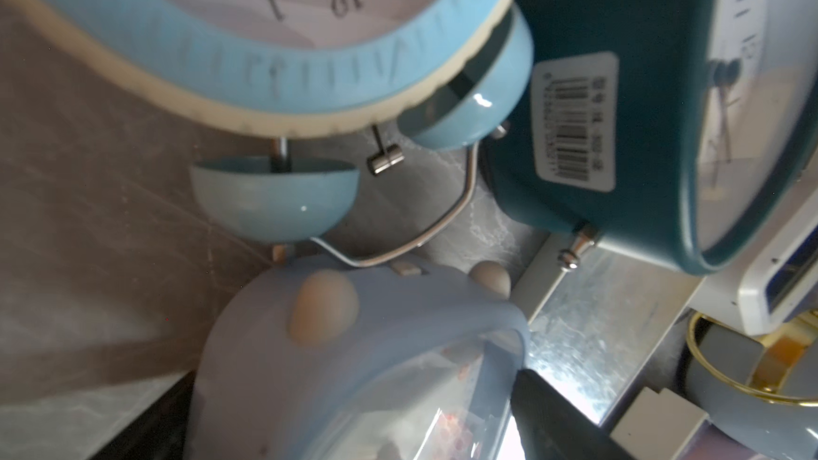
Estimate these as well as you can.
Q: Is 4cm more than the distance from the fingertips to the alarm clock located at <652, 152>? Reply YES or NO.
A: NO.
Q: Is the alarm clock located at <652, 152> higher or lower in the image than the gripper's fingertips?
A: Higher.
